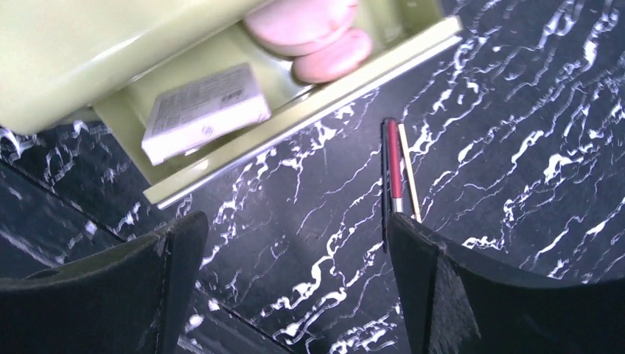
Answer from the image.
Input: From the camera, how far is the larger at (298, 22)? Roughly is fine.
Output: ~222 millimetres.
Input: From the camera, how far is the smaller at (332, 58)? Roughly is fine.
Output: ~223 millimetres.
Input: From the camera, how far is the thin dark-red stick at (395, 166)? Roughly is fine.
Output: ~370 millimetres.
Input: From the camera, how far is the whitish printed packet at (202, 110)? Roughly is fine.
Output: ~201 millimetres.
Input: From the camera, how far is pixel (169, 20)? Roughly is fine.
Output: ~156 millimetres.
